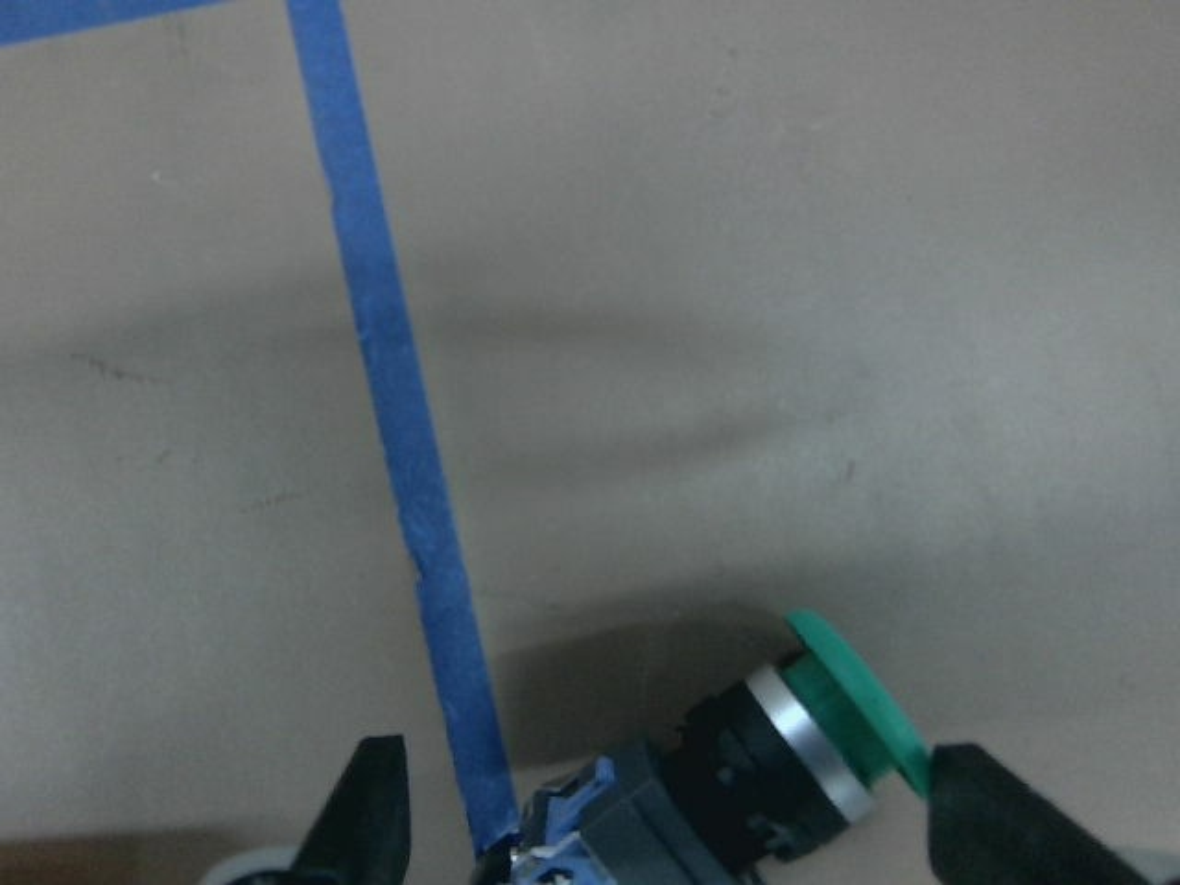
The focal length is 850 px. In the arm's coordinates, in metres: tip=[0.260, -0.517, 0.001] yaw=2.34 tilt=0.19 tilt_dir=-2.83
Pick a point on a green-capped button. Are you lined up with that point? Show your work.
Green-capped button: at (791, 755)
Where the gripper would land: (661, 752)
Error right in the picture: about 0.020 m
Error up in the picture: about 0.004 m
Picture right, in the arm's axes = (cos(yaw), sin(yaw)) = (cos(2.34), sin(2.34)) = (-0.696, 0.718)
Picture up, in the arm's axes = (-sin(yaw), cos(yaw)) = (-0.718, -0.696)
Move = error right * picture right + error up * picture up = 0.020 * (-0.696, 0.718) + 0.004 * (-0.718, -0.696) = (-0.017, 0.012) m
New position = tip + move = (0.260, -0.517) + (-0.017, 0.012) = (0.243, -0.505) m
Distance to move = sqrt((-0.017)^2 + 0.012^2) = 0.021 m
Lined up (within 0.02 m)? 0.021 >= 0.02, so no
